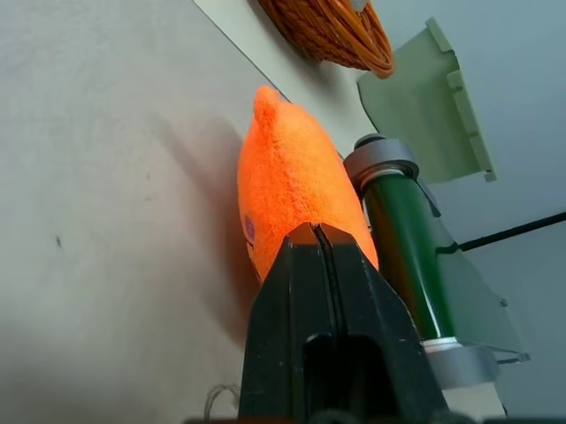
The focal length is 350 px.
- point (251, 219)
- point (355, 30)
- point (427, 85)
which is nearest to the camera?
point (251, 219)

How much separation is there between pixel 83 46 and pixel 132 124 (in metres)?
0.029

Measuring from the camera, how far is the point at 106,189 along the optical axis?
0.105 m

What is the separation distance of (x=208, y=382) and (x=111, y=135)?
0.278ft

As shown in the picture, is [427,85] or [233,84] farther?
[427,85]

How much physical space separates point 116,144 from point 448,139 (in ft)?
1.874

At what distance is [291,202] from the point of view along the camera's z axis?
11.3 centimetres

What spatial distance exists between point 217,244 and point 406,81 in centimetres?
46.5

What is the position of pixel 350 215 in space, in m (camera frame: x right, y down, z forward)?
(0.023, 0.001, 0.118)

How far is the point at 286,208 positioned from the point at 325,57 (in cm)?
27.7

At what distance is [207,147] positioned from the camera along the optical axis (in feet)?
0.511

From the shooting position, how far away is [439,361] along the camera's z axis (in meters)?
0.120

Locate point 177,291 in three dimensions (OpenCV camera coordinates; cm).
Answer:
(-3.3, 2.6, 11.3)

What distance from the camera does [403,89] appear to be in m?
0.507

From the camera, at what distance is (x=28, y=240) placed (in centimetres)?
8.1

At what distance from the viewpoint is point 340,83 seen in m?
0.465

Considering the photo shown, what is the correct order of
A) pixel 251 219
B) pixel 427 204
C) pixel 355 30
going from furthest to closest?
pixel 355 30
pixel 427 204
pixel 251 219

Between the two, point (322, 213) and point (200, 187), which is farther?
point (200, 187)

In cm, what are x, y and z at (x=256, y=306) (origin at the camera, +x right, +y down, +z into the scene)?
(-0.5, 1.8, 6.7)

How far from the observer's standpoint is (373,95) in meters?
0.532

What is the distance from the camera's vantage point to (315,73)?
366mm

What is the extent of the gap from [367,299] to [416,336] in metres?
0.011

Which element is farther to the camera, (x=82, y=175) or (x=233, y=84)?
(x=233, y=84)
